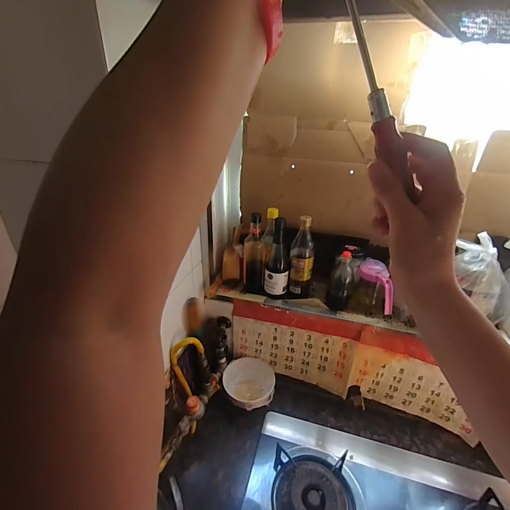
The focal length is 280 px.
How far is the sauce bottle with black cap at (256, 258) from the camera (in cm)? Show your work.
Edge pixels: (254, 212), (254, 294)
Real size ≈ 23.1 cm
Size in pixels = 294 − 212 = 82 px
Distance from the camera = focal length × real size ÷ size in pixels = 280 × 23.1 ÷ 82 = 78.9 cm
